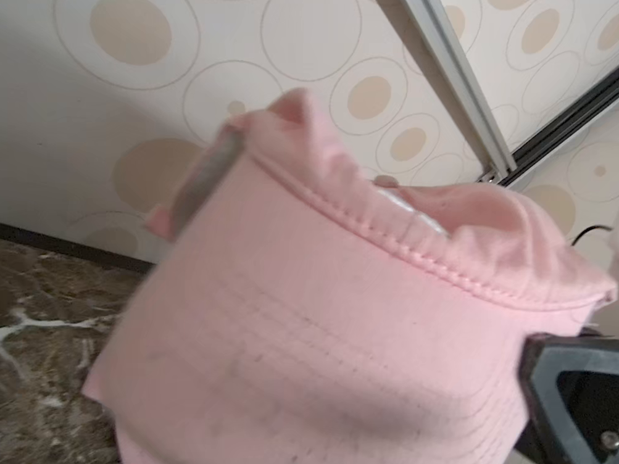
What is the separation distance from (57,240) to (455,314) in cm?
48.7

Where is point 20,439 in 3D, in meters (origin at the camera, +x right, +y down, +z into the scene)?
(-0.203, 0.142, 0.346)

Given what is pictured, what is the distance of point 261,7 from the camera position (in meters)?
0.408

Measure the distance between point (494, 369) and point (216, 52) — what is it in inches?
15.44

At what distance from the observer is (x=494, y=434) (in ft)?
0.410

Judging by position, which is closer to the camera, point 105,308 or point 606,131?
point 105,308

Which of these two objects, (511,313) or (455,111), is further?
(455,111)

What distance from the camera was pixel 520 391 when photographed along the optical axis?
0.132m

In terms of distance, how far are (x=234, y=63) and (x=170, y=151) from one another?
0.383ft

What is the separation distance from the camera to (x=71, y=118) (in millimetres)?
438

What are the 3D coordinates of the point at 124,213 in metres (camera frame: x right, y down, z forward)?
(-0.201, -0.017, 0.533)

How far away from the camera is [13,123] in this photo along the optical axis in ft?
1.395

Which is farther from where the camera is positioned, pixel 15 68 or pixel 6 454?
pixel 15 68

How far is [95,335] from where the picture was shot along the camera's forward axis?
44.3 centimetres

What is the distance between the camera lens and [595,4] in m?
0.514

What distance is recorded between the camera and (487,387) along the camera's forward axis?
0.405ft

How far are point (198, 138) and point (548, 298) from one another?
0.428 m

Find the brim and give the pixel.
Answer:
(322, 335)
